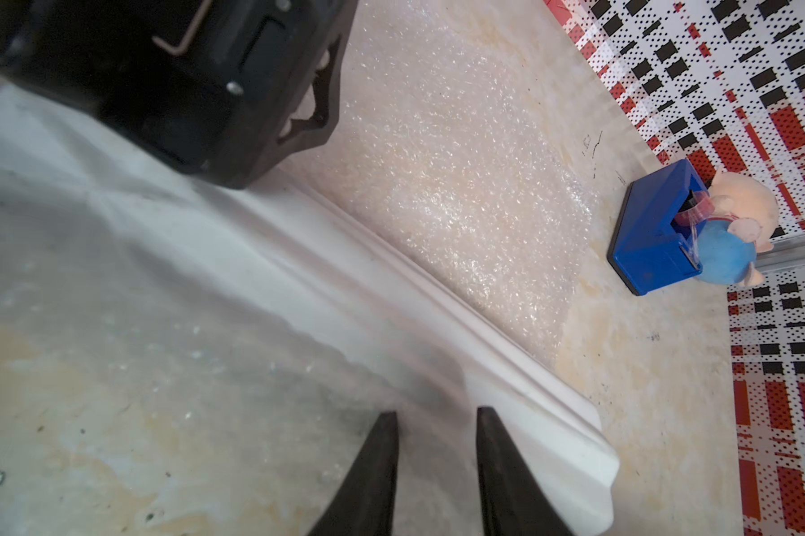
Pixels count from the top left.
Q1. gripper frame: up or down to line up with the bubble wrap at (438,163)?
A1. up

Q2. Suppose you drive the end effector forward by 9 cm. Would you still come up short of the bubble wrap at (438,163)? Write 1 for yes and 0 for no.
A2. 1

